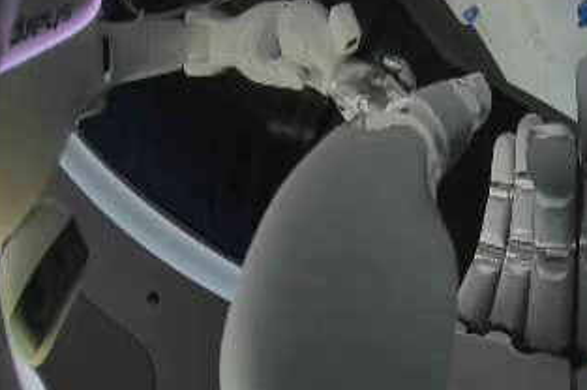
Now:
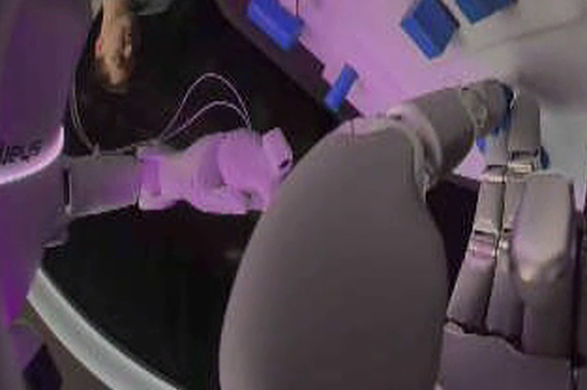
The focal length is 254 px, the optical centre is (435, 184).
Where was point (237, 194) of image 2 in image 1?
[294, 67]
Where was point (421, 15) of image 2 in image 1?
out of view
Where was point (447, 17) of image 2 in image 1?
out of view
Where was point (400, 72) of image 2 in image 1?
out of view
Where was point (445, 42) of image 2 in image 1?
out of view
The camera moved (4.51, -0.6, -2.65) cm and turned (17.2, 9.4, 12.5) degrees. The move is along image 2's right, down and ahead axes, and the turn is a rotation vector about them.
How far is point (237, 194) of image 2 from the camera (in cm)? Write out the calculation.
In image 1: (294, 67)
Lens distortion: too large to triangulate
Estimated depth ~ 33.3 cm
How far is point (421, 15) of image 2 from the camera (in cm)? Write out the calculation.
In image 1: out of view, so can't triangulate
Estimated depth ~ 10.3 cm
